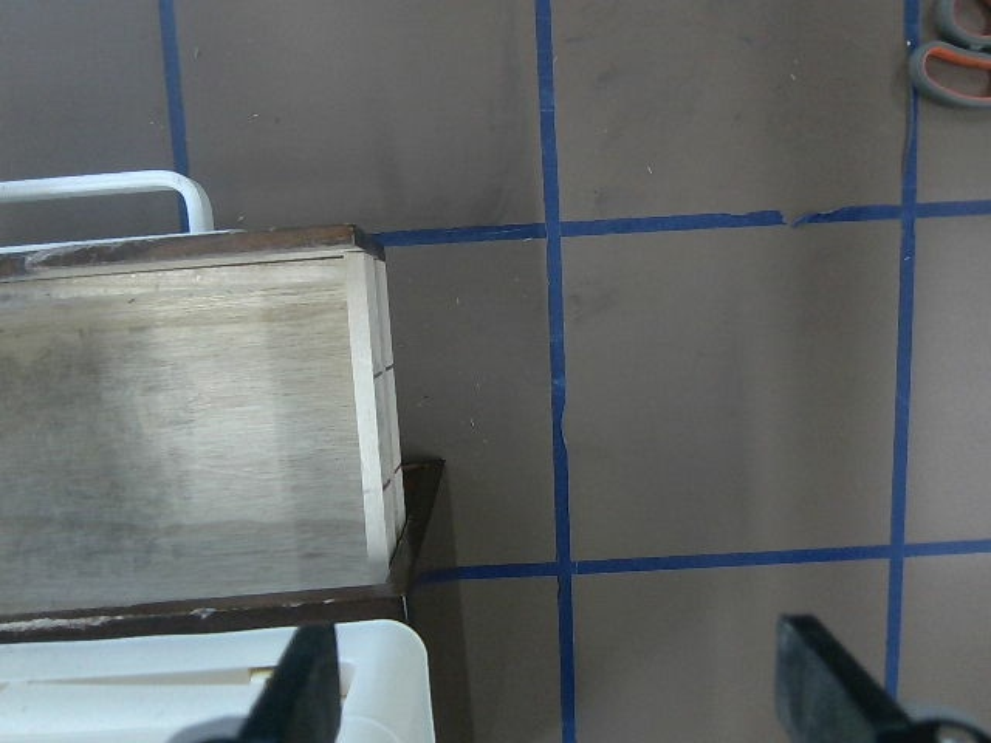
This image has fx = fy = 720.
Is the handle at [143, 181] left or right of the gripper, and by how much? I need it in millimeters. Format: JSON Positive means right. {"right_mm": -176}
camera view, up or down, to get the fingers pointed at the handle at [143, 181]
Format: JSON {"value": "up"}
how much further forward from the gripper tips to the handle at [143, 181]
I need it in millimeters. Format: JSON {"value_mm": 180}
